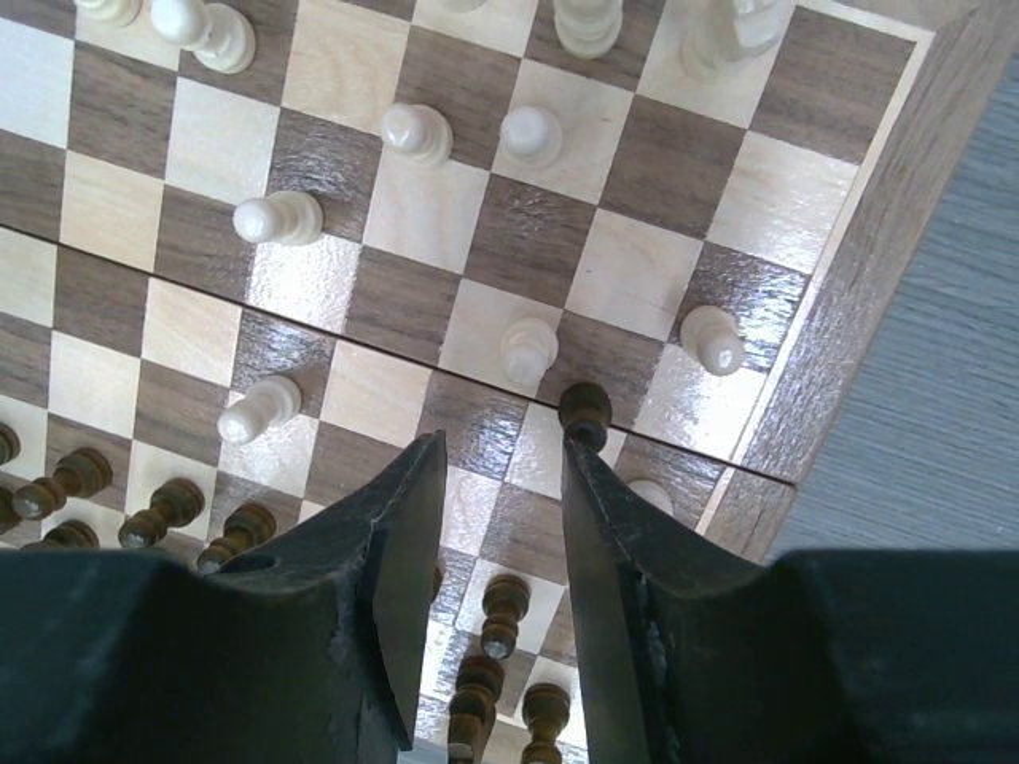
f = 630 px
Between the dark brown pawn at (83, 473) and the pale pawn at (284, 218), the one lying at greater depth is the dark brown pawn.
